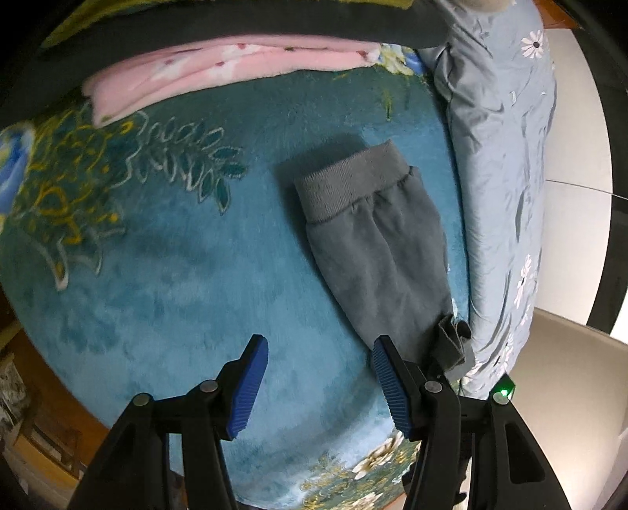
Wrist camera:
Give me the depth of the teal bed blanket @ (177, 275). about 0.18 m
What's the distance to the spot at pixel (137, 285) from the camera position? about 0.16 m
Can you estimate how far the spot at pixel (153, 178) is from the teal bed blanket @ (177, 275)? about 0.08 m
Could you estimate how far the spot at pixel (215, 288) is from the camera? about 0.20 m
